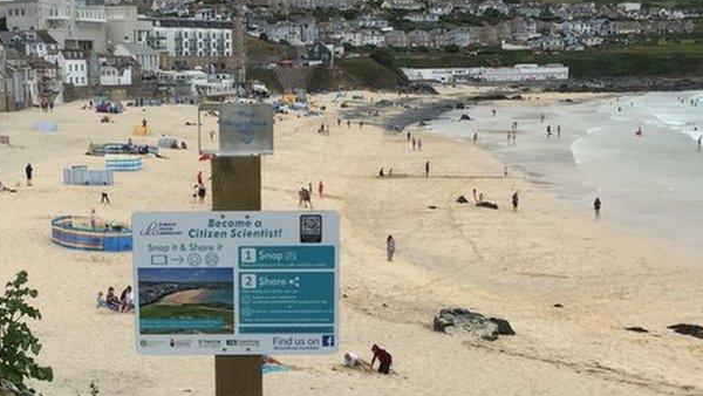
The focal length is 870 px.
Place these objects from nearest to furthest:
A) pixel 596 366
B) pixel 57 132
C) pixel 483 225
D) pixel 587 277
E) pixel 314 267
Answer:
pixel 314 267 < pixel 596 366 < pixel 587 277 < pixel 483 225 < pixel 57 132

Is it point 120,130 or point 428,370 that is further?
point 120,130

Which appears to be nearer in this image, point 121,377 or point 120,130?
point 121,377

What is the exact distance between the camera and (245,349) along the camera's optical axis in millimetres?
3522

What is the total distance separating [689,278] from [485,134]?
1804 inches

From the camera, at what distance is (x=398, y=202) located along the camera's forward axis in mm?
37243

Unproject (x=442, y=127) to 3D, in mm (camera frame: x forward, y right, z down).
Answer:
(77260, 7943, -6201)

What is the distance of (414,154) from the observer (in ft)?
180

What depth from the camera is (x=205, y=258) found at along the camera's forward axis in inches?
136

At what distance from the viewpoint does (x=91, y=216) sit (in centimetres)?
2790

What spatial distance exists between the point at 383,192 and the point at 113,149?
1768cm

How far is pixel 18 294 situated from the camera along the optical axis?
5.61 meters

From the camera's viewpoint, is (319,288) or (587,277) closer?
(319,288)

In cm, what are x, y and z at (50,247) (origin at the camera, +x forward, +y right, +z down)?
(2450, -855, 141)

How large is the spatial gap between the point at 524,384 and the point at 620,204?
2287cm

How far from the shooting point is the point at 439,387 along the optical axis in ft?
50.1

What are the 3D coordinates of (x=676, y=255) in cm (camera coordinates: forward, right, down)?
(2729, 1003, 180)

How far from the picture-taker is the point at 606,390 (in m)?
15.4

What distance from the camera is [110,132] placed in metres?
61.0

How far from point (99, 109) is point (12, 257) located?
183ft

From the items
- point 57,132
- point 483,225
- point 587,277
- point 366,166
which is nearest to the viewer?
point 587,277

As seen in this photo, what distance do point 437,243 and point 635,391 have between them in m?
13.9

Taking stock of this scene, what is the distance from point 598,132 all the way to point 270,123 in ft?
226
